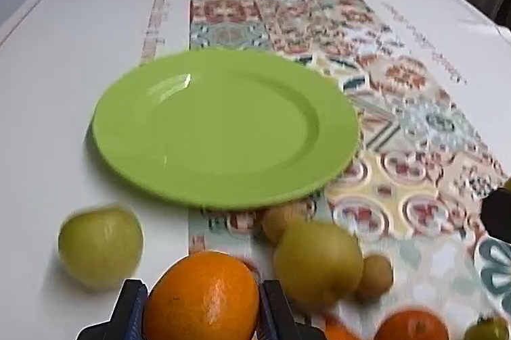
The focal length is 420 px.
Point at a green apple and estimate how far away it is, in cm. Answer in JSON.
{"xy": [100, 246], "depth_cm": 21.4}
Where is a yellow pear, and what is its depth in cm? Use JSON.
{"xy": [317, 264], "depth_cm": 20.4}
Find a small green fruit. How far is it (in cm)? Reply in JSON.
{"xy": [485, 338], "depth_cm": 18.2}
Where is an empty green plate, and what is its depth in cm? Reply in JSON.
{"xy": [225, 126], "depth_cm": 34.6}
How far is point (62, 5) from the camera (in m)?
0.609
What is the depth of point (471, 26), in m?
0.583
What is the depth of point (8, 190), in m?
0.302
